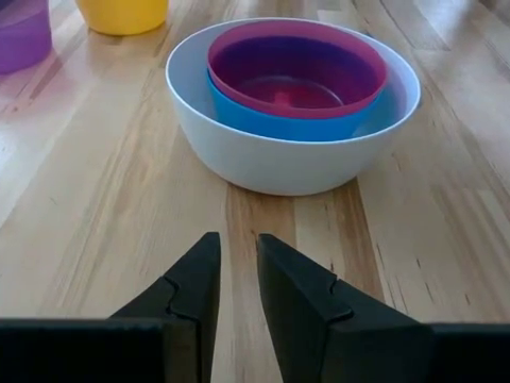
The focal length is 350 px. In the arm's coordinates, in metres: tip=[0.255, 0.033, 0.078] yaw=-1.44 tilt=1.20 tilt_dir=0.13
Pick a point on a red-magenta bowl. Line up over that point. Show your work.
Red-magenta bowl: at (296, 72)
Spot straight below the gripper: (232, 356)
Gap right in the image ≈ 0.062 m
Gap up in the image ≈ 0.210 m
Image right, in the arm's axes = (cos(yaw), sin(yaw)) = (cos(-1.44), sin(-1.44)) = (0.130, -0.991)
Image up, in the arm's axes = (-sin(yaw), cos(yaw)) = (0.991, 0.130)
Move = gap right × image right + gap up × image up = 0.062 × (0.130, -0.991) + 0.210 × (0.991, 0.130) = (0.216, -0.034) m
Goal = tip + move = (0.255, 0.033) + (0.216, -0.034) = (0.471, -0.001) m
Length of the move = √(0.216² + (-0.034)²) = 0.219 m
Already lined up (within 0.02 m)? 0.219 ≥ 0.02, so no
